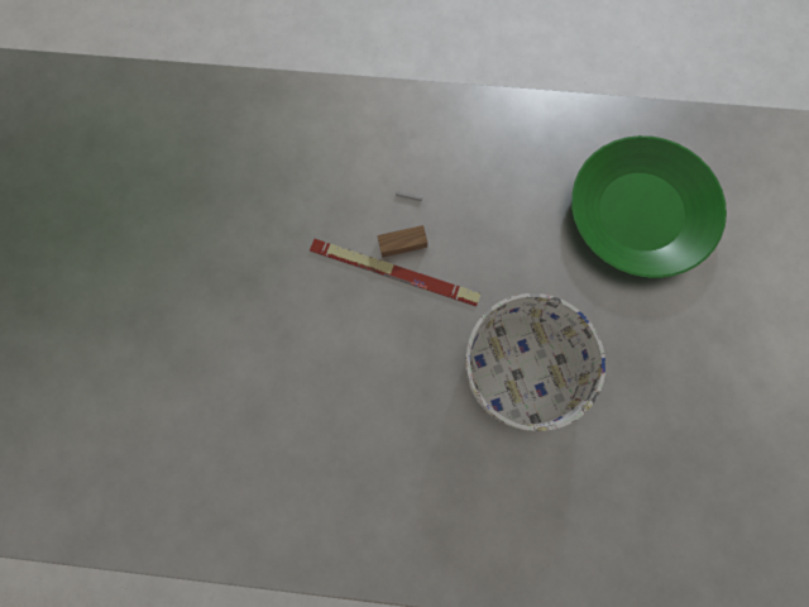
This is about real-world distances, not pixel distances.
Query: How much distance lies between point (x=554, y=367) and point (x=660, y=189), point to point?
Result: About 25.0 cm
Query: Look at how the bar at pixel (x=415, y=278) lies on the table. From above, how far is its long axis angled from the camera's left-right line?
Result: About 19°
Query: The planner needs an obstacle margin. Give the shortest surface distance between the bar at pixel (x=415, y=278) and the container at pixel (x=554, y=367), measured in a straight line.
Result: About 2.4 cm
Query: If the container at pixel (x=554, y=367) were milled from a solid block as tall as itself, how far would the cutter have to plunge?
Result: About 6.5 cm
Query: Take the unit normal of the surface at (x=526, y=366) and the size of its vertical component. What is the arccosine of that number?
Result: About 0°
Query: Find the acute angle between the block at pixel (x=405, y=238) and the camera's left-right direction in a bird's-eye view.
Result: About 13°
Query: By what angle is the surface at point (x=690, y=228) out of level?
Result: About 25°
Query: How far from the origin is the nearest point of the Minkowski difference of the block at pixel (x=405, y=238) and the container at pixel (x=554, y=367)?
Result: About 11.1 cm
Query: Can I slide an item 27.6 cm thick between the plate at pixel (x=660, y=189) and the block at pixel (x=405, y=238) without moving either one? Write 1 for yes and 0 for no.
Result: 0
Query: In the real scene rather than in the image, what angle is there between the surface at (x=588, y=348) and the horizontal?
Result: About 85°
